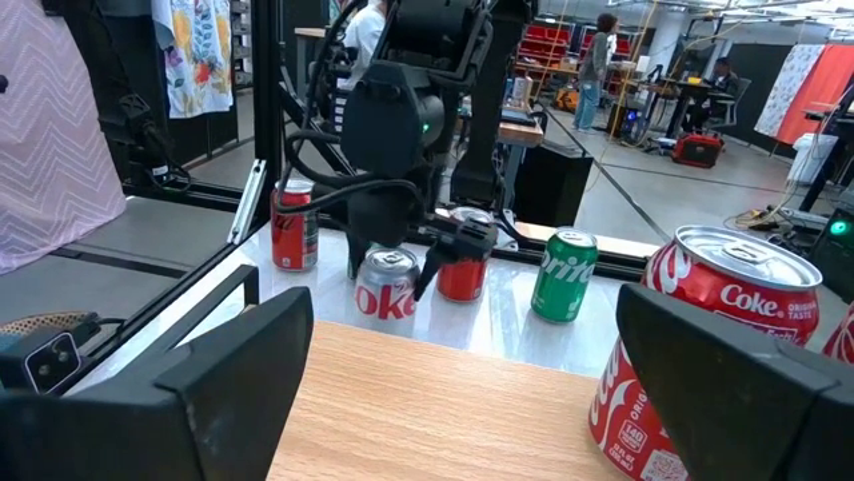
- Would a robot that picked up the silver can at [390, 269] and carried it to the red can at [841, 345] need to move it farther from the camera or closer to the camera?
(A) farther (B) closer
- B
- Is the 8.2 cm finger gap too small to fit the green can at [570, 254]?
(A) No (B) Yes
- A
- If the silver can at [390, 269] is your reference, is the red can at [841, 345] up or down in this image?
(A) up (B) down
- B
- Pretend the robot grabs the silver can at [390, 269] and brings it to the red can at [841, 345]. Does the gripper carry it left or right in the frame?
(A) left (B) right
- B
